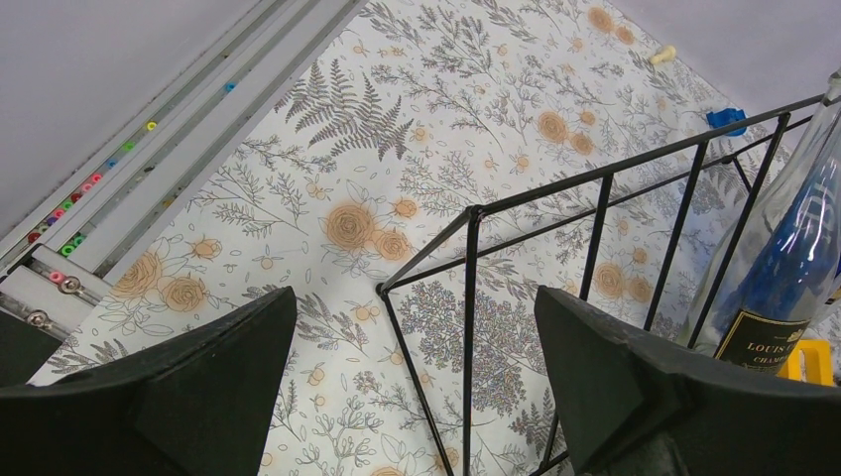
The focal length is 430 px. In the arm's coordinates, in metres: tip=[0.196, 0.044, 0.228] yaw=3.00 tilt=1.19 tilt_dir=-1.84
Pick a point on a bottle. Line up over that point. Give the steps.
Bottle: pixel (775, 292)
Spot straight below the gripper: (336, 338)
Offset right in the picture ≈ 0.326 m
Offset up in the picture ≈ 0.035 m
Picture right, in the arm's axes = (cos(yaw), sin(yaw)) = (cos(3.00), sin(3.00)) = (-0.990, 0.141)
Picture up, in the arm's axes = (-sin(yaw), cos(yaw)) = (-0.141, -0.990)
Move = offset right × picture right + offset up × picture up = 0.326 × (-0.990, 0.141) + 0.035 × (-0.141, -0.990) = (-0.328, 0.011) m
Goal = tip + move = (0.196, 0.044) + (-0.328, 0.011) = (-0.132, 0.055) m
Length of the move = √((-0.328)² + 0.011²) = 0.328 m
Lined up before the move (within 0.02 m)? 0.328 ≥ 0.02, so no
